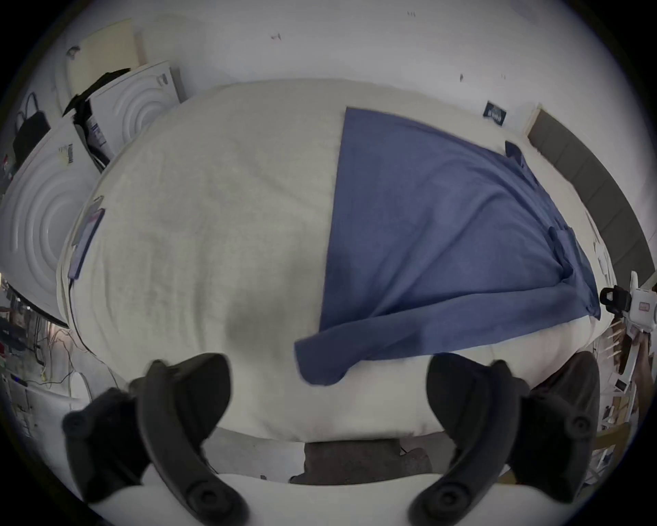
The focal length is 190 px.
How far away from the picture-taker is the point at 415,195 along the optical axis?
0.212m

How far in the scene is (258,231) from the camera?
0.691 ft

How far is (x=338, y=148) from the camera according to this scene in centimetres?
27.2

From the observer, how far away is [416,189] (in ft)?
0.705
